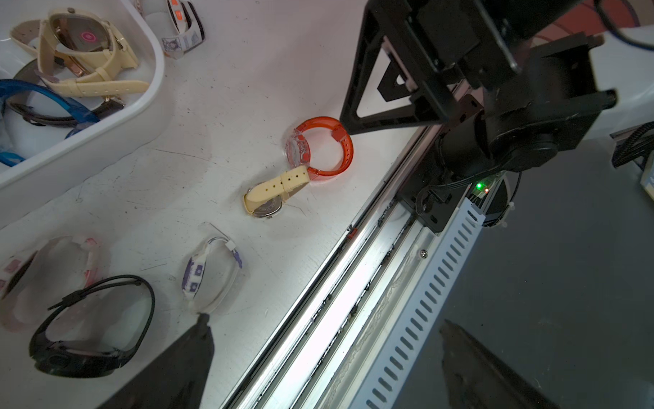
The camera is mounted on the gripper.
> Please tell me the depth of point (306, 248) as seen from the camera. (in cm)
I'd say 25.4 centimeters.
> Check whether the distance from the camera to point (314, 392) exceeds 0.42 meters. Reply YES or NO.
NO
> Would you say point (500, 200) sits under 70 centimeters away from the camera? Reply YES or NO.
YES
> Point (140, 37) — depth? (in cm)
I'd estimate 19.9 centimeters.
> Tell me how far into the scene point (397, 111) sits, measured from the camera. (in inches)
Depth: 6.2 inches.
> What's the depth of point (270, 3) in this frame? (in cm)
That's 29.4 centimeters.
